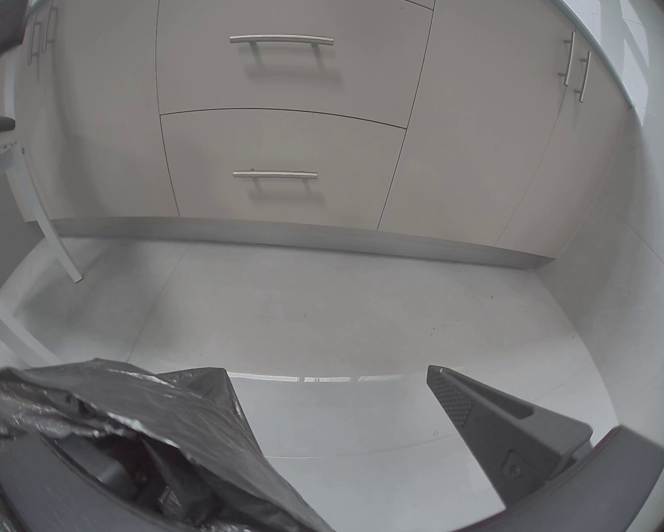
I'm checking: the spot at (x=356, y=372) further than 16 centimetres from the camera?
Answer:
Yes.
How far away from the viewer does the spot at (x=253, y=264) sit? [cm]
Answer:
It's 49.0 centimetres away.
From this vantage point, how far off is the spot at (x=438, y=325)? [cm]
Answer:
It's 43.8 centimetres away.
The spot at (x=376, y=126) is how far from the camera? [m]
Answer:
The camera is 0.320 metres from the spot at (x=376, y=126).
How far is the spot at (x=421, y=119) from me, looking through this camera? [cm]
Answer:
About 31.0 centimetres from the camera.
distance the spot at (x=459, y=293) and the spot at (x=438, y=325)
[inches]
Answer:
Approximately 6.0 inches.
